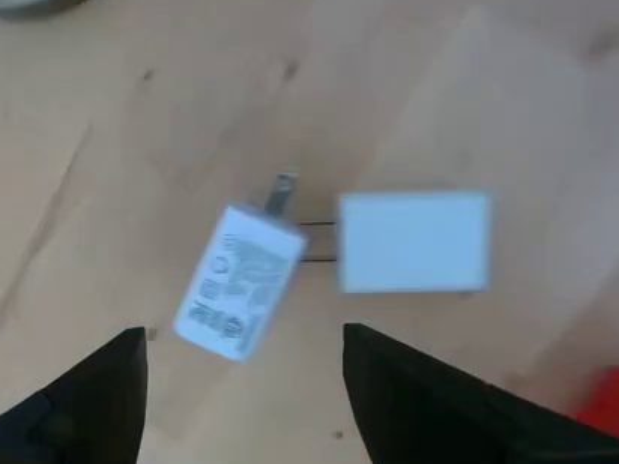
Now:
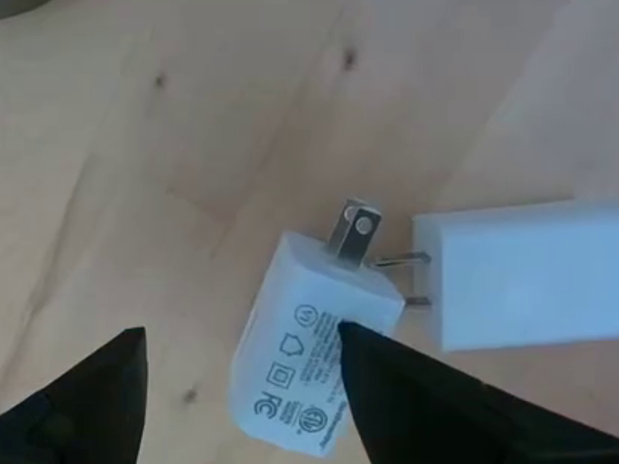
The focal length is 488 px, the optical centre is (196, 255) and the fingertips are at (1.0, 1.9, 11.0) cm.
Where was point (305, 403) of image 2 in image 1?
[228, 313]
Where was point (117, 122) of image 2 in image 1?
[111, 105]
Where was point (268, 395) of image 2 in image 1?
[199, 305]
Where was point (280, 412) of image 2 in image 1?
[208, 319]
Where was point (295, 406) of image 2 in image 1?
[220, 315]
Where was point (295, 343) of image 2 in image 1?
[222, 263]
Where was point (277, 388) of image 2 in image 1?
[207, 299]
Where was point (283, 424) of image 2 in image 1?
[210, 329]
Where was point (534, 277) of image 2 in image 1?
[409, 236]
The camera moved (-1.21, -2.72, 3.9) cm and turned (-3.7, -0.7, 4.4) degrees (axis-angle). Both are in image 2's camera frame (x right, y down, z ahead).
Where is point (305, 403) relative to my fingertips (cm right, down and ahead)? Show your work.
In image 1: (228, 313)
Lens distortion: small
With the camera's turn undone = (228, 313) rotated by (3.7, 0.7, -4.4) degrees = (237, 278)
Parallax in y = 278 - 403 = -125 px
Pixels from centre = 278 - 255 = 23 px
Depth = (focal length * move down - pixels from centre * move ahead) / parallax = (488 * (-2.72) - 23 * 3.9) / (-125) = (-1327.36 - 89.7) / (-125) = -1417.06 / (-125) = 11.3 cm
Right of the camera = (x - centre x) * depth / focal length = (305 - 196) * 11.3 / 488 = 2.5 cm
Down from the camera = (y - centre y) * depth / focal length = (403 - 255) * 11.3 / 488 = 3.4 cm
Offset = (right, down, depth) - fingertips = (2.5, 3.4, 11.3) - (1.0, 1.9, 11.0) = (1.5, 1.5, 0.3) cm
Is that point where the fingertips would close? maybe
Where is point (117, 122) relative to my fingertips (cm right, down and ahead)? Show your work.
In image 1: (111, 105)
Lens distortion: small
With the camera's turn undone = (111, 105) rotated by (3.7, 0.7, -4.4) degrees = (103, 77)
Parallax in y = 77 - 122 = -45 px
Pixels from centre = 77 - 255 = -178 px
Depth = (focal length * move down - pixels from centre * move ahead) / parallax = (488 * (-2.72) - (-178) * 3.9) / (-45) = (-1327.36 - (-694.2)) / (-45) = -633.16 / (-45) = 14.1 cm
Right of the camera = (x - centre x) * depth / focal length = (117 - 196) * 14.1 / 488 = -2.3 cm
Down from the camera = (y - centre y) * depth / focal length = (122 - 255) * 14.1 / 488 = -3.8 cm
Offset = (right, down, depth) - fingertips = (-2.3, -3.8, 14.1) - (1.0, 1.9, 11.0) = (-3.3, -5.7, 3.1) cm
Is that point where the fingertips would close? no
